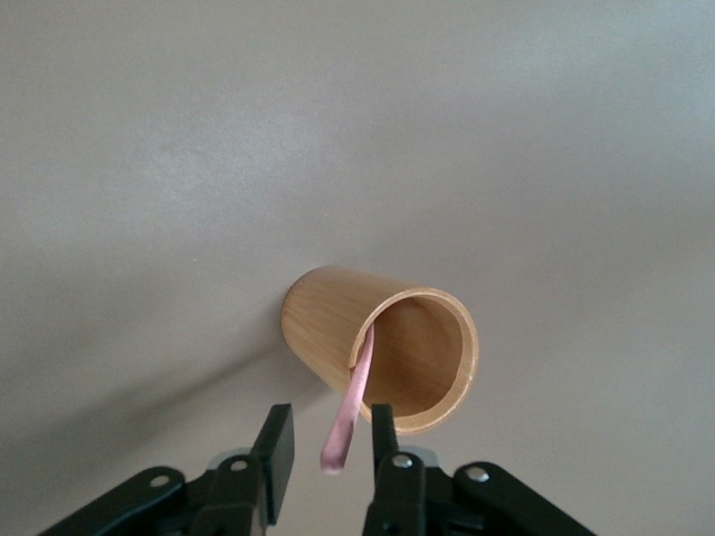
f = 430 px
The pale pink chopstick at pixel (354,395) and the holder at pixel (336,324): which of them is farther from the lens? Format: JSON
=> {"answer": "holder"}
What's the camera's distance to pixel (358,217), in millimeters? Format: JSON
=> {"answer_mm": 344}
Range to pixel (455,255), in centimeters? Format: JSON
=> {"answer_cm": 38.8}
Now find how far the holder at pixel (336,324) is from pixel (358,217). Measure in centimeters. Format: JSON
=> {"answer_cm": 12.8}
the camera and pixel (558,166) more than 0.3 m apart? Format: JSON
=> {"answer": true}
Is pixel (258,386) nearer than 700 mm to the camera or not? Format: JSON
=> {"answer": true}
